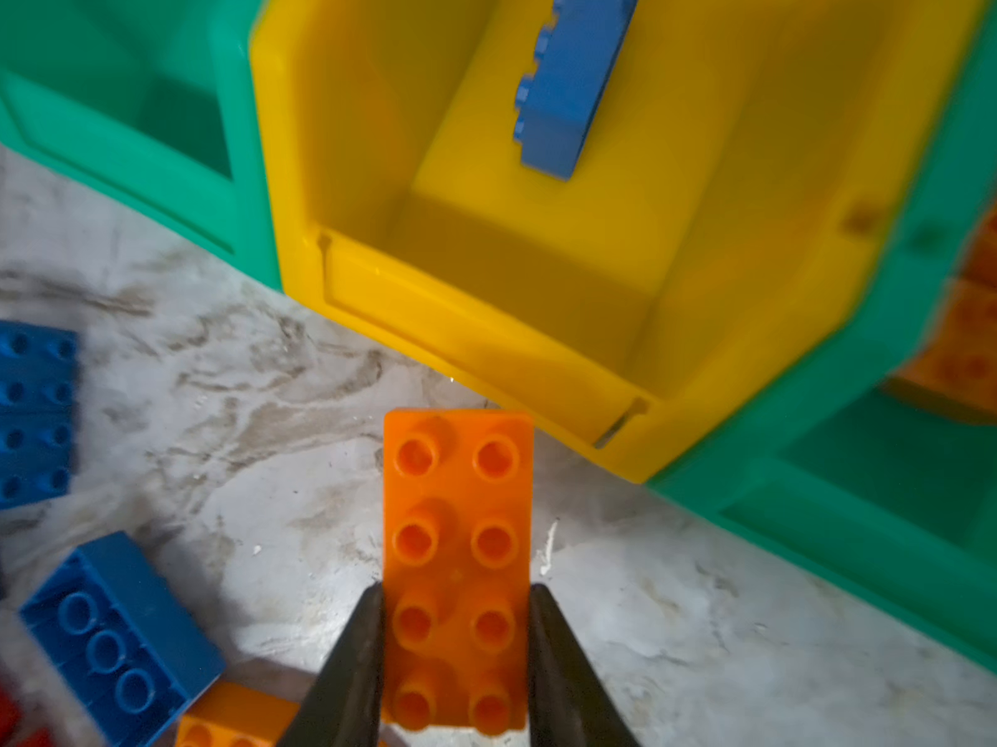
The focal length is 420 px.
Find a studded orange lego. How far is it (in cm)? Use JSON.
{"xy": [455, 455], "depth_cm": 8.5}
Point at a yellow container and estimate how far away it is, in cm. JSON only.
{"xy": [617, 297], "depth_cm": 15.3}
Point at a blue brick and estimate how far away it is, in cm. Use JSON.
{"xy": [126, 647], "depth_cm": 14.4}
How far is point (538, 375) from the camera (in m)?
0.11
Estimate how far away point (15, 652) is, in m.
0.17
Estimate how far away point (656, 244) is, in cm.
15.4
